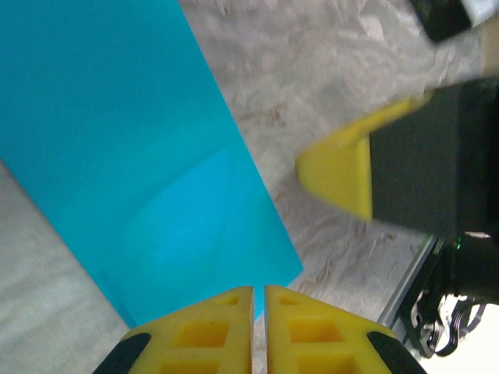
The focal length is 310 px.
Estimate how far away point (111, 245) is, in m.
0.131
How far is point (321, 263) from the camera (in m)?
0.211
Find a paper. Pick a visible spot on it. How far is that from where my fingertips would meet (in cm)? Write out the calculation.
Where the fingertips would meet: pixel (257, 302), depth: about 9.3 cm
Paper: pixel (140, 156), depth: about 13.8 cm
Forward = object depth - fingertip depth = 13.8 - 9.3 = 4.5 cm
Right of the fingertips: about -5.2 cm
Down from the fingertips: about -4.9 cm
Total distance = sqrt(forward^2 + right^2 + down^2) = sqrt(4.5^2 + (-5.2)^2 + (-4.9)^2) = 8.4 cm
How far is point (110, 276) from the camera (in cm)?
13.1
